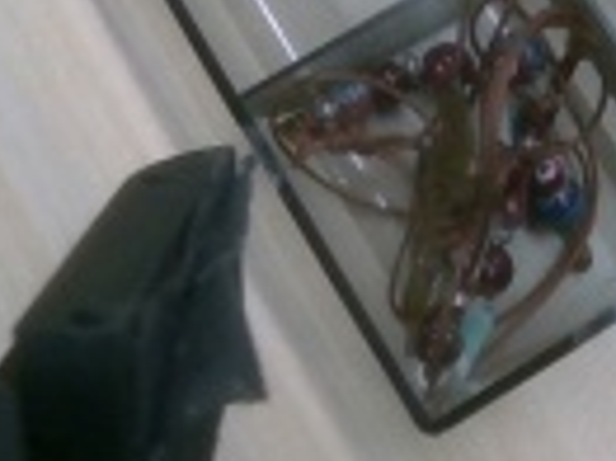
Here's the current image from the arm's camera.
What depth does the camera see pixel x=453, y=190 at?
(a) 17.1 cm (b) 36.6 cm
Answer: (a) 17.1 cm
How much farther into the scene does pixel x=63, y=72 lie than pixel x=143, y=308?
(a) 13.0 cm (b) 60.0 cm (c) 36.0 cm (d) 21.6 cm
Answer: (a) 13.0 cm
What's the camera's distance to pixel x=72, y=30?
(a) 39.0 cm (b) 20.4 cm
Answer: (b) 20.4 cm
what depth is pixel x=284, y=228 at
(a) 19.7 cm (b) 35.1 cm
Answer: (a) 19.7 cm
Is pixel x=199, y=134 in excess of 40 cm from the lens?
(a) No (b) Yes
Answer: (a) No
